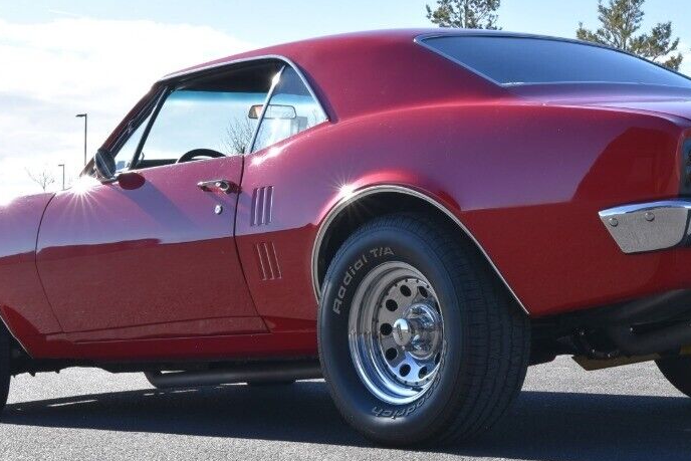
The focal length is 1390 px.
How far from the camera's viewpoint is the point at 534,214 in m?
4.27

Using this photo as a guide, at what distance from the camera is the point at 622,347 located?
455 cm

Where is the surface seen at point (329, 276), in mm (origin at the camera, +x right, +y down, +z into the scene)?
(-53, 159, 4832)

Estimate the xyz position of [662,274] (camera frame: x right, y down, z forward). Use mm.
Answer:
(932, 131, 4060)

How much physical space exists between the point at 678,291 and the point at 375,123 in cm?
124

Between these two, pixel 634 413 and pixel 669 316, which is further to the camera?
pixel 634 413

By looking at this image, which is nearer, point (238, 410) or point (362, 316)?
point (362, 316)

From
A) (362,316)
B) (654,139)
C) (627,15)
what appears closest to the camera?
(654,139)

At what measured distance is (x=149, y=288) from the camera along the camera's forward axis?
18.9ft

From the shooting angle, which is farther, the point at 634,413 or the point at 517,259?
the point at 634,413

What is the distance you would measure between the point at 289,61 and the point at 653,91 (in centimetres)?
142

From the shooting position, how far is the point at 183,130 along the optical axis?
6014mm

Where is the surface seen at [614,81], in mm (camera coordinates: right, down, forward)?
(988, -547, 5069)

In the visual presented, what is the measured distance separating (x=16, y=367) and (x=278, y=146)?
2.26 m

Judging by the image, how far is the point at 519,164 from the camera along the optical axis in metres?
4.32

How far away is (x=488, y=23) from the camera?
52.2 m

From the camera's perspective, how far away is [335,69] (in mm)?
5241

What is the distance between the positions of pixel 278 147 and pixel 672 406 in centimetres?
211

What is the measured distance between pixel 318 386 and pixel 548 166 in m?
3.71

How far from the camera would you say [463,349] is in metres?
4.37

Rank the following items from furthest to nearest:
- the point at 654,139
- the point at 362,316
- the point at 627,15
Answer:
the point at 627,15, the point at 362,316, the point at 654,139

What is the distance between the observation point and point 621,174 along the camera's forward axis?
4.07 meters

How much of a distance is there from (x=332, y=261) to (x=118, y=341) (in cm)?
158
